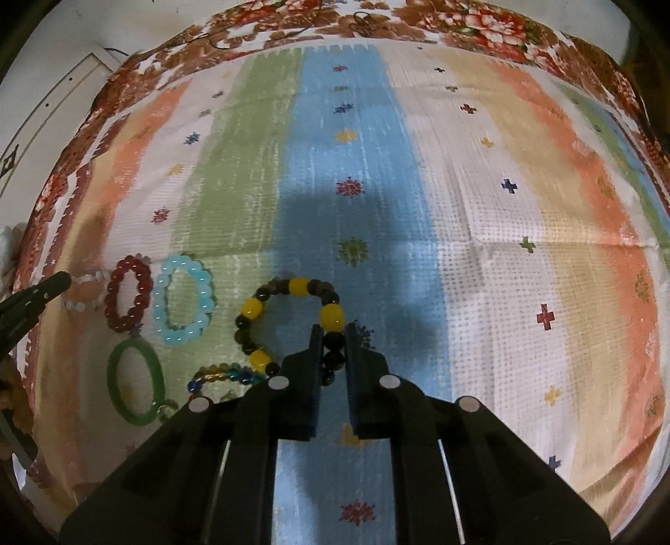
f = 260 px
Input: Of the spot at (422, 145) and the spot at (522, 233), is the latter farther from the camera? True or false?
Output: false
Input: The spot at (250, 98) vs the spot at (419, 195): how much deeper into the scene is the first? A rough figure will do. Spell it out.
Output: eighty-six millimetres
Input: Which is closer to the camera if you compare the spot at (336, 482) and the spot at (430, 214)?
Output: the spot at (336, 482)
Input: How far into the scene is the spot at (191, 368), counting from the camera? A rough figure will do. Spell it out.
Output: one hundred fifty-six millimetres
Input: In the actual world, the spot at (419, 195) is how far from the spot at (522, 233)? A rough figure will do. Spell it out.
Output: ninety-two millimetres
